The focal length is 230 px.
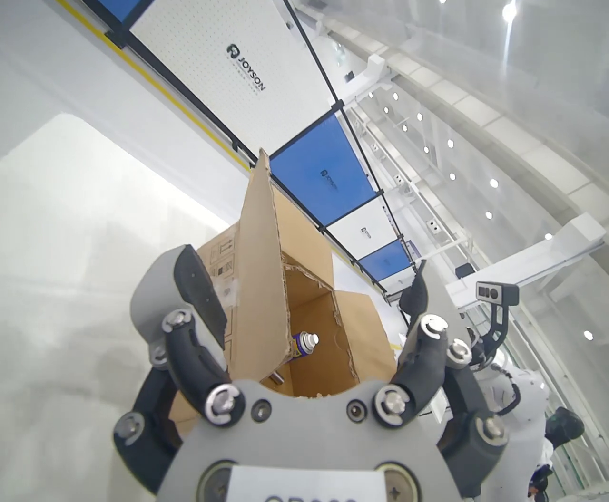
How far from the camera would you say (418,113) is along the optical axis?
937.6cm

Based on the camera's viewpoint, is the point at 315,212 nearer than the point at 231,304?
No

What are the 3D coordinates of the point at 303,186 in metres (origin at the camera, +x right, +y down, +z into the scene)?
(-0.082, -0.818, 2.852)

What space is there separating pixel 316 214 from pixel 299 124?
1.285 metres

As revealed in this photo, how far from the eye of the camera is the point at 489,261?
7.608 m

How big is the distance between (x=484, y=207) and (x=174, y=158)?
1023.0cm

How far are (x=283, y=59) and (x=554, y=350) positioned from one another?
10.279 meters

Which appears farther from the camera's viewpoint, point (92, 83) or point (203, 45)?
point (203, 45)

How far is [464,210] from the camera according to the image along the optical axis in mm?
8642

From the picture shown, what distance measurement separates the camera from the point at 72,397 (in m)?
0.207

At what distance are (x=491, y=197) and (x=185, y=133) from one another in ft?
31.238

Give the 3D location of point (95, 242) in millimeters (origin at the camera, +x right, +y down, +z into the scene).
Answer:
(-292, -12, 295)

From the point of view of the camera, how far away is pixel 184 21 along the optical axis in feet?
4.869

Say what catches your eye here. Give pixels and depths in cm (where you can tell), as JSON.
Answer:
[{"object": "box", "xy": [256, 266]}, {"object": "spray can", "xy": [301, 342], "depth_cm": 43.7}]

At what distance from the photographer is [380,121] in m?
10.379

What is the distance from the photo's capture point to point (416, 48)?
28.863ft

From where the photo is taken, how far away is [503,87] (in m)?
6.660

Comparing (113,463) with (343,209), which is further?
(343,209)
